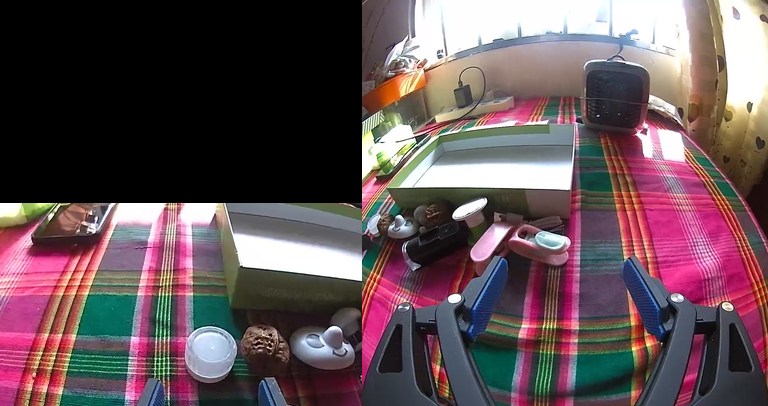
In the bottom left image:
[request] What is the direct line distance between the white mouse-shaped toy at pixel (321, 348) and the brown wrinkled nut at pixel (264, 348)?
[reply] 1.4 inches
[request] What's the minimum gripper opening that fits around the white round cap at pixel (211, 354)?
[reply] 1.1 inches
[request] Width across the brown wrinkled nut at pixel (264, 348), please.
[reply] 1.0 inches
[request] Give me the range from the camera to the shallow open box at pixel (298, 288).
[reply] 6.5 inches
